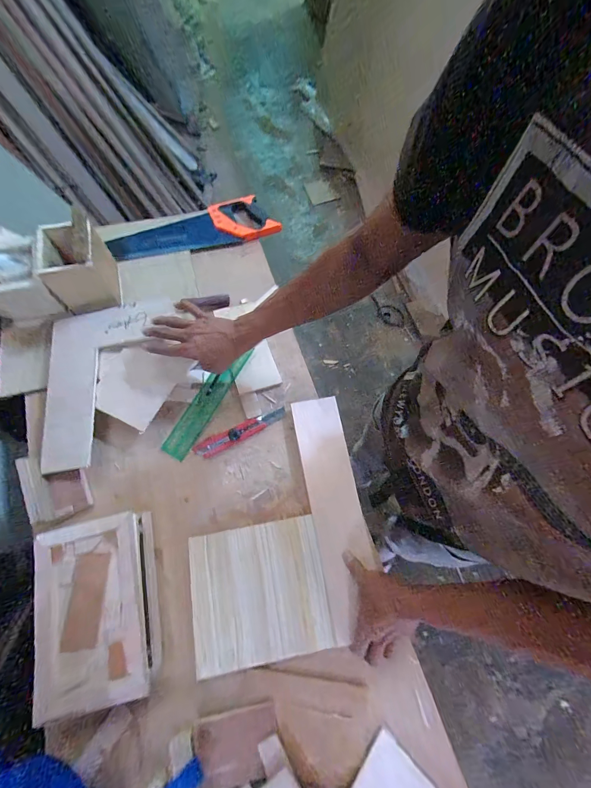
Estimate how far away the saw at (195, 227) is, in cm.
72.7
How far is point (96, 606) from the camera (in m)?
0.410
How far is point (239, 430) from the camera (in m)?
0.575
